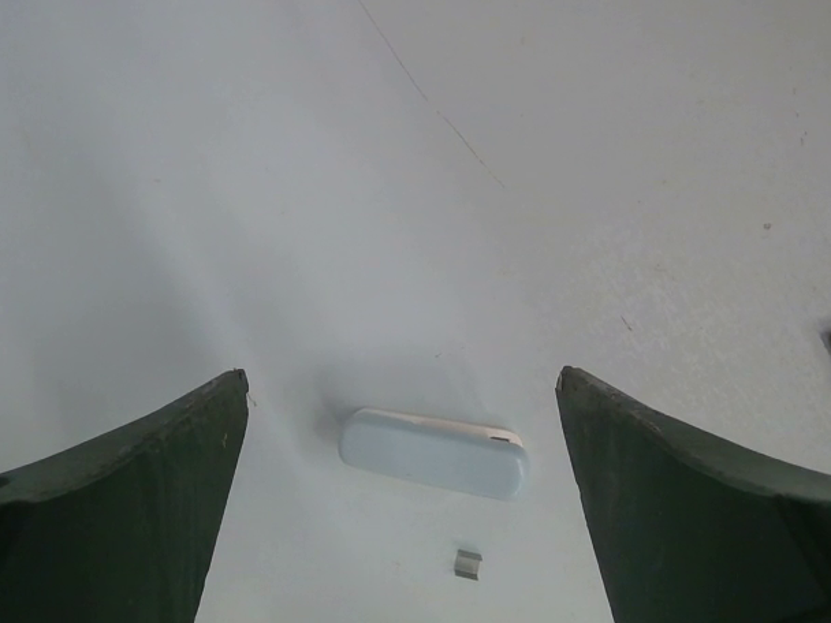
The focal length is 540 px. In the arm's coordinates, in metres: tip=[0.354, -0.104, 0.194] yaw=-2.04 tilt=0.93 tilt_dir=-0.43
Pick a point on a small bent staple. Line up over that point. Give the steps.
Small bent staple: pixel (466, 566)
Where the gripper would land: (421, 348)
Gap right in the image ≈ 0.026 m
Gap up in the image ≈ -0.134 m
Image right, in the arm's axes = (cos(yaw), sin(yaw)) = (cos(-2.04), sin(-2.04)) = (-0.452, -0.892)
Image up, in the arm's axes = (-sin(yaw), cos(yaw)) = (0.892, -0.452)
Move = gap right · image right + gap up · image up = 0.026 · (-0.452, -0.892) + (-0.134) · (0.892, -0.452) = (-0.131, 0.037) m
New position = tip + move = (0.354, -0.104) + (-0.131, 0.037) = (0.223, -0.067) m
Distance to move = √((-0.131)² + 0.037²) = 0.136 m
Lined up already (within 0.02 m)? 0.136 ≥ 0.02, so no
